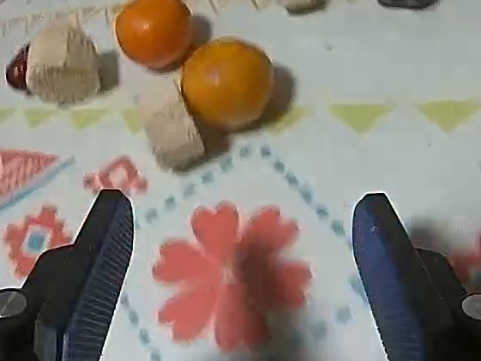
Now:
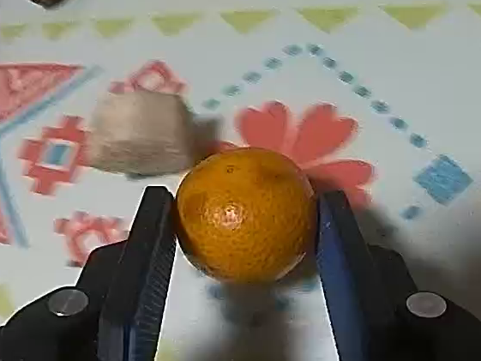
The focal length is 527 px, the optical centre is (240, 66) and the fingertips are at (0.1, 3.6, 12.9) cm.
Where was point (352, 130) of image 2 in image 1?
[294, 233]
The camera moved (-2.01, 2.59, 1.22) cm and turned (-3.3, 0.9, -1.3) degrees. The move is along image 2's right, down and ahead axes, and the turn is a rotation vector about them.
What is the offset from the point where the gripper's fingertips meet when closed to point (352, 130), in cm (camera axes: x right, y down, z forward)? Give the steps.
Match in image 1: (294, 233)
Lens distortion: small
Corrected for the turn = (294, 233) rotated by (3.3, -0.9, 1.3) degrees = (281, 201)
Parallax in x = 281 − 352 = -71 px
Pixels from centre = 281 − 240 = 41 px
Depth = (focal length × move right − pixels from centre × move ahead) / parallax = (527 × (-2.01) − 41 × 1.22) / (-71) = (-1059.27 − 50.02) / (-71) = -1109.29 / (-71) = 15.6 cm
Right of the camera = (x − centre x) × depth / focal length = (352 − 240) × 15.6 / 527 = 3.3 cm
Down from the camera = (y − centre y) × depth / focal length = (130 − 66) × 15.6 / 527 = 1.9 cm
Offset = (right, down, depth) − fingertips = (3.3, 1.9, 15.6) − (0.1, 3.6, 12.9) = (3.2, -1.7, 2.7) cm
If I closed now, would that point be between the fingertips? no
